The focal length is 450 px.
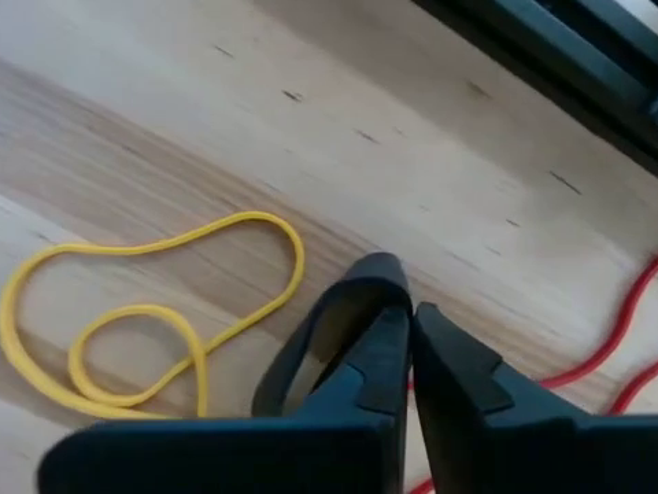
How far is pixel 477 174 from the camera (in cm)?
12.4

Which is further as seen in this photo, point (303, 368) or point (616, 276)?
point (616, 276)

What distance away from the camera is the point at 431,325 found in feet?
0.290

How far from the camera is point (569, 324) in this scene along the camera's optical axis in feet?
0.424

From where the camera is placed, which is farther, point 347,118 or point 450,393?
point 347,118

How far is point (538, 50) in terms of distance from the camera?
0.110 meters

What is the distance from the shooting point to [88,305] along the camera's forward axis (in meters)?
0.116

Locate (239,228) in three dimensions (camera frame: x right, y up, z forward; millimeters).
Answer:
(-23, 5, 119)

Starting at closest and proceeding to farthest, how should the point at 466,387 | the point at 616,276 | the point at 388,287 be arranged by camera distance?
the point at 466,387
the point at 388,287
the point at 616,276

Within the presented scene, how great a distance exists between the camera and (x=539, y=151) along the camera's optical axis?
0.125 meters

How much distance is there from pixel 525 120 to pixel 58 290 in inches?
5.24

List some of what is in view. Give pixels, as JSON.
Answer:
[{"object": "black band", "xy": [315, 330]}, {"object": "yellow band", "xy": [145, 323]}]

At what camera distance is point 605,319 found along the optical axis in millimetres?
130

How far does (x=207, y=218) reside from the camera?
11.8 cm

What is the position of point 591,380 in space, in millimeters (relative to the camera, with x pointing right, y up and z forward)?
(82, -42, 131)

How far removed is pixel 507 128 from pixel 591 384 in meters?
0.084

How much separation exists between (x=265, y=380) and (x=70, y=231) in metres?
0.061

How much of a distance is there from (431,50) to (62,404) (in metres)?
0.134
